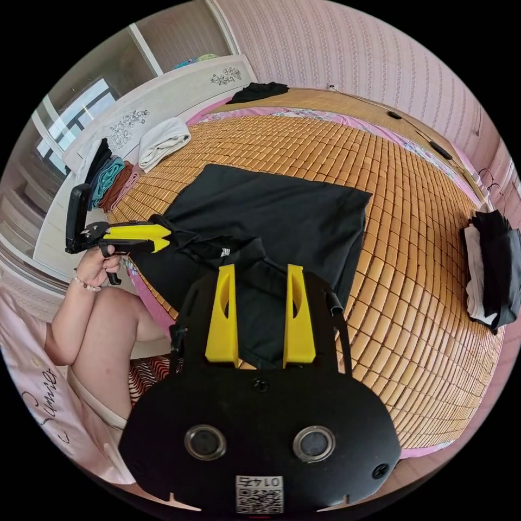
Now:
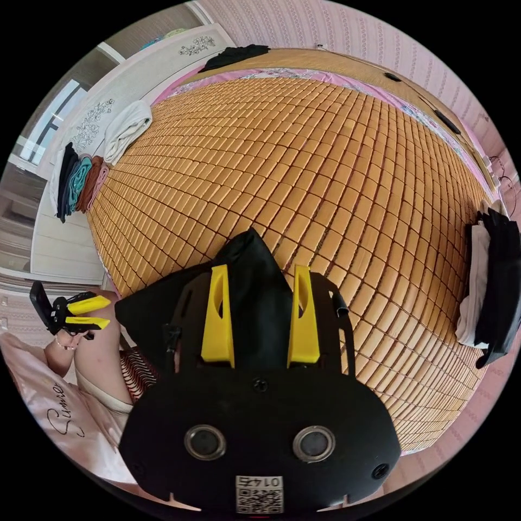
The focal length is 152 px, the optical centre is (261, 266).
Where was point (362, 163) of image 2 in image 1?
[380, 189]
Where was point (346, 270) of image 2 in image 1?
[382, 262]
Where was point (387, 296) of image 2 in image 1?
[413, 281]
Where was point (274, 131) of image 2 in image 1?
[313, 162]
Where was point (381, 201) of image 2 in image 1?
[397, 215]
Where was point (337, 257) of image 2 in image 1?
[375, 253]
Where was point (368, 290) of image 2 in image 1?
[400, 277]
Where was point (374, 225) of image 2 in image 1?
[395, 232]
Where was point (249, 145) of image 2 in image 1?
[295, 171]
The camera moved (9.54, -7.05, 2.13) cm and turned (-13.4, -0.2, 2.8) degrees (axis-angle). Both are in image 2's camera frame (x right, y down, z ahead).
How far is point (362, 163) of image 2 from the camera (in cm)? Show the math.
Match in image 1: (380, 189)
Lens distortion: too large to triangulate
Depth by eye ≈ 19.1 cm
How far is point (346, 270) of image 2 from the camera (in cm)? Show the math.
Match in image 1: (382, 262)
Lens distortion: too large to triangulate
Depth by eye ≈ 18.1 cm
